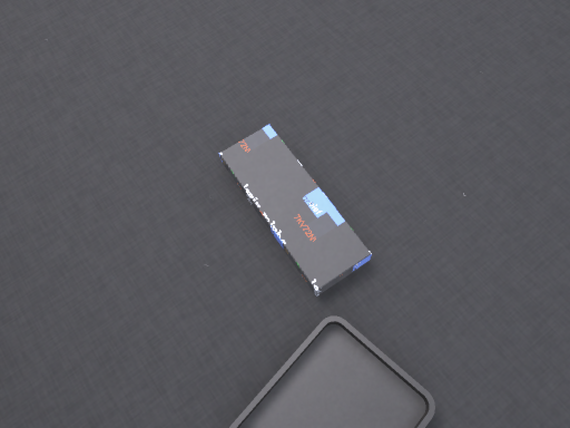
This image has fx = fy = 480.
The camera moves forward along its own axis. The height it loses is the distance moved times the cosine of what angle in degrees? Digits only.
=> 24
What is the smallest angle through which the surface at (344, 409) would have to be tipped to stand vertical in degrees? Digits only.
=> 90
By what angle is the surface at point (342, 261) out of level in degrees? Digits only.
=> 0
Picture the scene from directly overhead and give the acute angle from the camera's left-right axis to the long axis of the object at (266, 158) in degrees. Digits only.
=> 57
